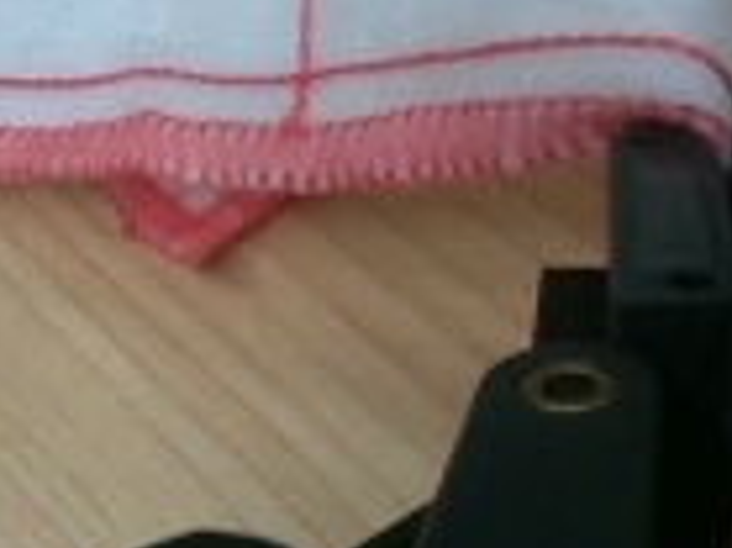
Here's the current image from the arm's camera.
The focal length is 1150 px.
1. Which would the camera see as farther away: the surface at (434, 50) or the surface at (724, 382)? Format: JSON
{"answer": "surface at (434, 50)"}
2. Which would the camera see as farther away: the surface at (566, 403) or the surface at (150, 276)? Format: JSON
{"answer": "surface at (150, 276)"}
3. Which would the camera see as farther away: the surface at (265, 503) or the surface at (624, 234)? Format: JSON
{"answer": "surface at (265, 503)"}
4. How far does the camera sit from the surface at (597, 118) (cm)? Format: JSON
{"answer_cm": 10.6}
